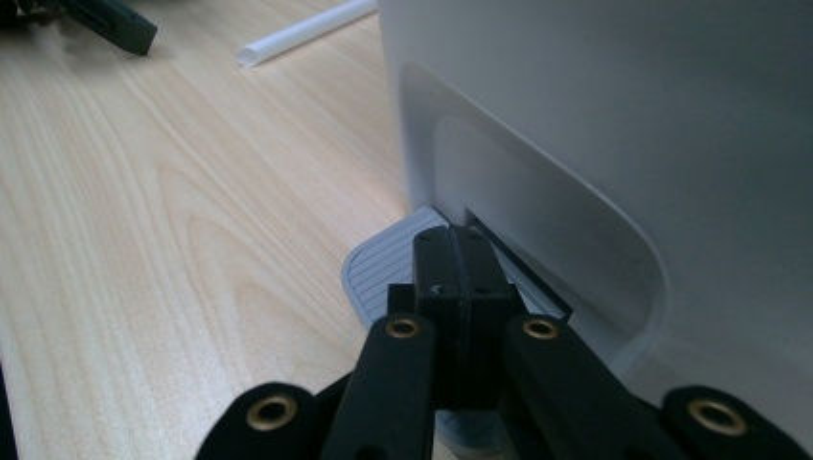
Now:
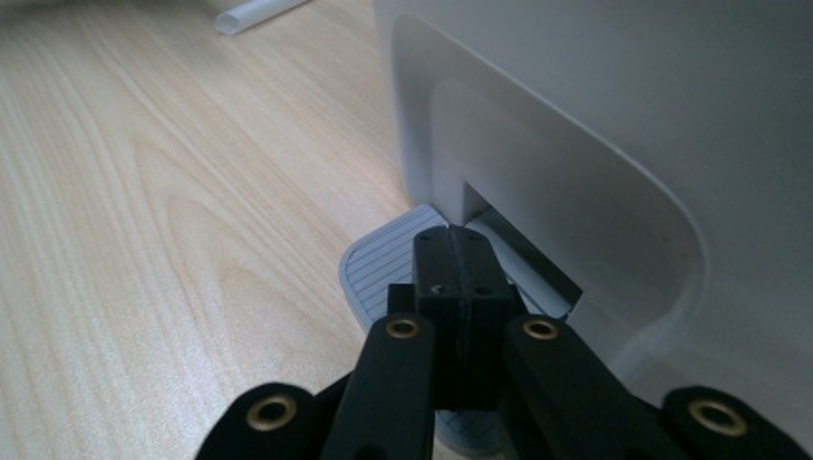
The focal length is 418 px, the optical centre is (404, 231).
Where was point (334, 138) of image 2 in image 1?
[344, 165]
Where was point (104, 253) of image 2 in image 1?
[128, 270]
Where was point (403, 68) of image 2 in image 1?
[409, 105]
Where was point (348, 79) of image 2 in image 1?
[358, 109]
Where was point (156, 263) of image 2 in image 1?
[176, 279]
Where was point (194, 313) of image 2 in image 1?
[211, 327]
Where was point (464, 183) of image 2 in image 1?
[464, 205]
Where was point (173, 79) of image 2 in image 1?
[195, 108]
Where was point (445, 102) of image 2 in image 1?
[447, 136]
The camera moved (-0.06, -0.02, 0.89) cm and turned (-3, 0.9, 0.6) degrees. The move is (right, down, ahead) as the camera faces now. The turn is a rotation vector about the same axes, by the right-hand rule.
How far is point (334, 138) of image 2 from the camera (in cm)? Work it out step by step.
In image 1: (344, 165)
Lens distortion: small
Without the rotation = (344, 165) rotated by (3, -0.9, -0.6) degrees = (336, 143)
Shift in y = 143 − 138 = 5 px, too small to triangulate
Estimated depth ≈ 16.9 cm
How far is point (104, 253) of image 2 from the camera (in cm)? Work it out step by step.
In image 1: (128, 270)
Lens distortion: small
Without the rotation = (128, 270) rotated by (3, -0.9, -0.6) degrees = (120, 251)
Shift in x = 120 − 104 = 16 px
Pixels from centre = 120 − 404 = -284 px
Depth = (focal length × move right − pixels from centre × move ahead) ÷ shift = (418 × (-0.06) − (-284) × 0.89) ÷ 16 = (-25.08 − (-252.76)) ÷ 16 = 227.68 ÷ 16 = 14.2 cm
